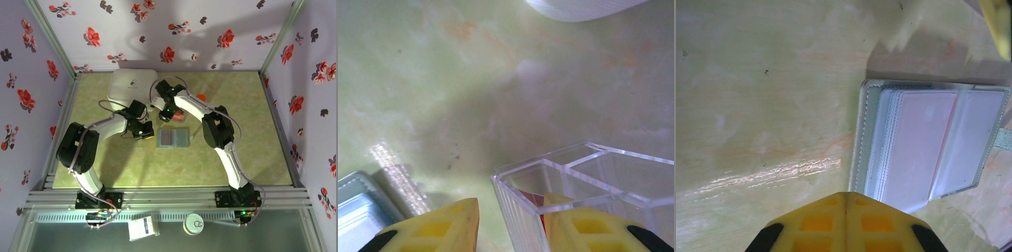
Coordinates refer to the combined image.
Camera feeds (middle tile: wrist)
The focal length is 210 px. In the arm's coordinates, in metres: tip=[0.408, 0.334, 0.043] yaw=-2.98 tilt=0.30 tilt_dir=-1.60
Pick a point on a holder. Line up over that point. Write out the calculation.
Holder: at (353, 207)
Going straight down, the gripper lands at: (510, 196)
Error right in the image ≈ -0.082 m
Error up in the image ≈ -0.007 m
Image right, in the arm's axes = (cos(yaw), sin(yaw)) = (cos(-2.98), sin(-2.98)) = (-0.987, -0.161)
Image up, in the arm's axes = (-sin(yaw), cos(yaw)) = (0.161, -0.987)
Move = error right × image right + error up × image up = -0.082 × (-0.987, -0.161) + (-0.007) × (0.161, -0.987) = (0.080, 0.020) m
Target = tip + move = (0.408, 0.334) + (0.080, 0.020) = (0.488, 0.354) m
Length of the move = √(0.080² + 0.020²) = 0.082 m
Already lined up (within 0.02 m)? 0.082 ≥ 0.02, so no
